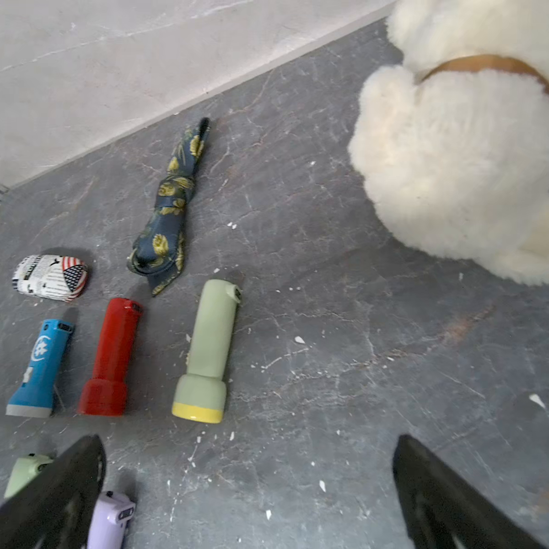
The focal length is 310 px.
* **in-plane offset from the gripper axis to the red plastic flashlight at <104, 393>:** left: 15.5cm and down: 15.8cm
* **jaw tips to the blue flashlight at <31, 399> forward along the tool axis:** 20.4cm
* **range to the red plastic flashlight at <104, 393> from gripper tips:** 27.9cm
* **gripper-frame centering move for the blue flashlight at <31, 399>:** left: 26.7cm and down: 20.2cm
